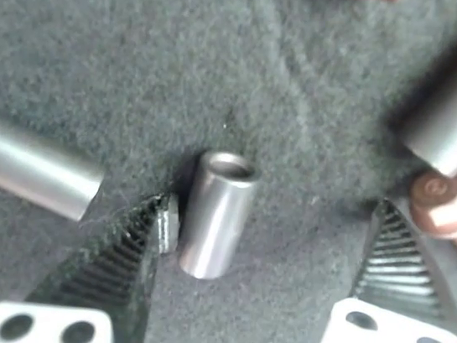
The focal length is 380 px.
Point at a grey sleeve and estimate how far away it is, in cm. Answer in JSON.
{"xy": [216, 212], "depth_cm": 11.5}
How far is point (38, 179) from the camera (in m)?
0.112
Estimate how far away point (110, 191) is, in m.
0.130
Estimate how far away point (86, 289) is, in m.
0.085
